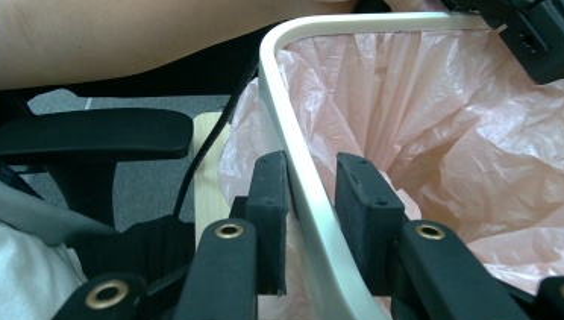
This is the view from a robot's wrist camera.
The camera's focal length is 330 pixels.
(1) From where this photo was taken, how far away is the spot at (155, 276), in millimeters?
Solution: That's 444 mm.
(2) How far away does the spot at (46, 276) sit from the point where this was shot, in millimeters?
Solution: It's 309 mm away.
(3) What's the distance from my viewpoint to the spot at (52, 258), in millimeters?
Solution: Roughly 341 mm.
(4) Check if the spot at (119, 214) is closer to camera than the spot at (58, 163).
Solution: no
(5) Find the distance between the spot at (134, 182) and the camera. Use millimeters.
Solution: The depth is 1257 mm.
(6) Depth estimate for the spot at (158, 155), please. Use millimeters.
Solution: Its depth is about 437 mm.
(7) Using depth, how far is the spot at (134, 182) from the spot at (158, 155), in millimeters?
Solution: Straight line: 918 mm.
